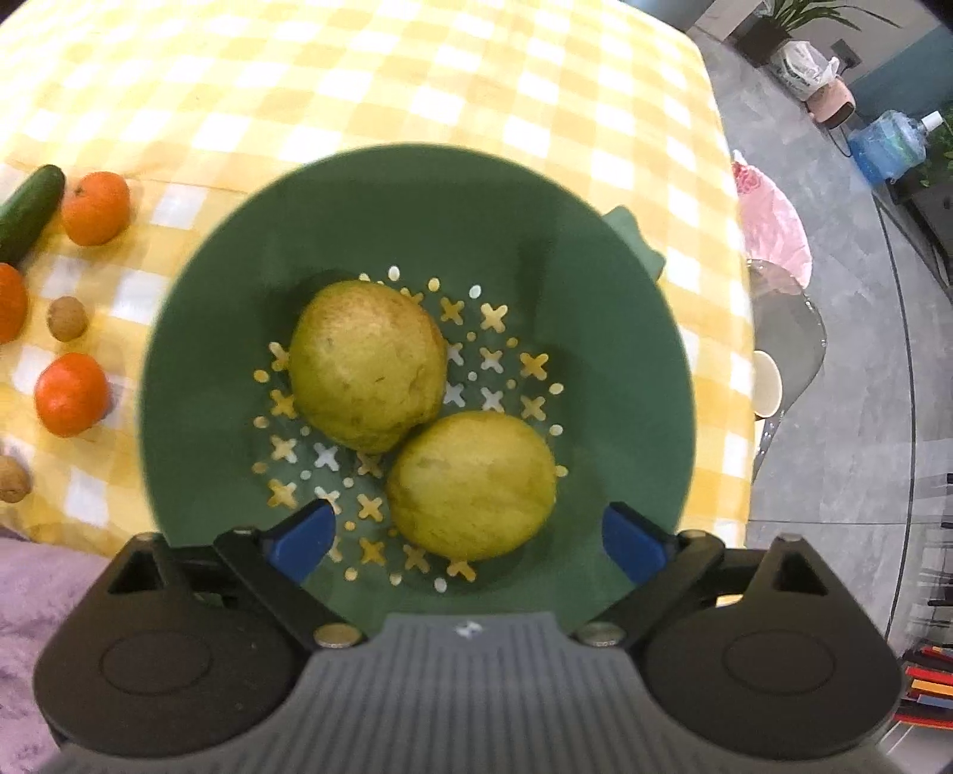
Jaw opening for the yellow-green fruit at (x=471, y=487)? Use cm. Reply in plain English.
Side to side, the width of the yellow-green fruit at (x=471, y=487) is about 6 cm.
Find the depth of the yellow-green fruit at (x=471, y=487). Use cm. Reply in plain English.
The picture puts the yellow-green fruit at (x=471, y=487) at a depth of 16 cm.
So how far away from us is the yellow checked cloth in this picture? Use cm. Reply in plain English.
In camera coordinates, the yellow checked cloth has a depth of 20 cm.
